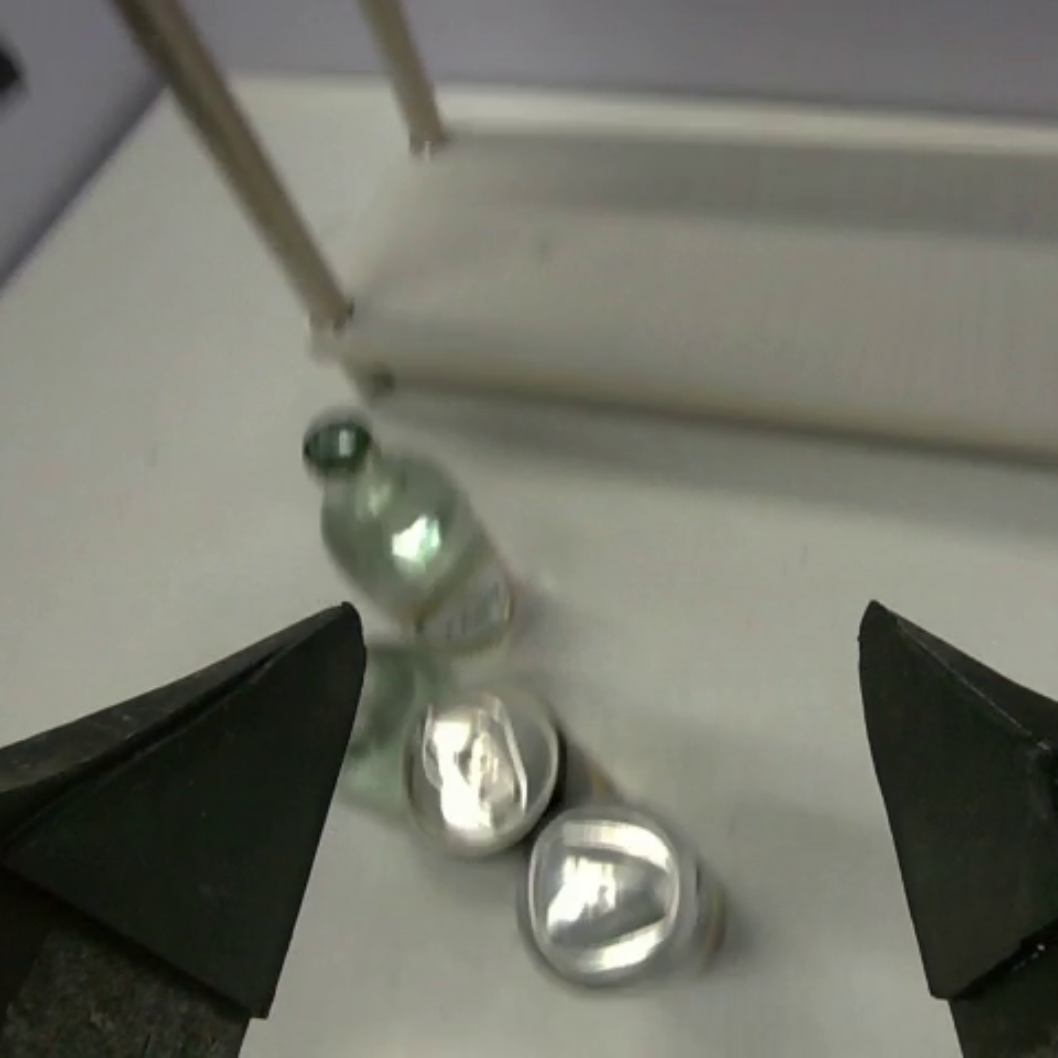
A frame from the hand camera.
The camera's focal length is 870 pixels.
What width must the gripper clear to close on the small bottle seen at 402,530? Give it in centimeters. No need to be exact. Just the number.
6

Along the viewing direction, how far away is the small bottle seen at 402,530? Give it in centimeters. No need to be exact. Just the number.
35

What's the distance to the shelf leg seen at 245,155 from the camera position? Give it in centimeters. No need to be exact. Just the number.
40

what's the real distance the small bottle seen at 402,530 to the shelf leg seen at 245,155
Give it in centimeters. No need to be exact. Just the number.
20

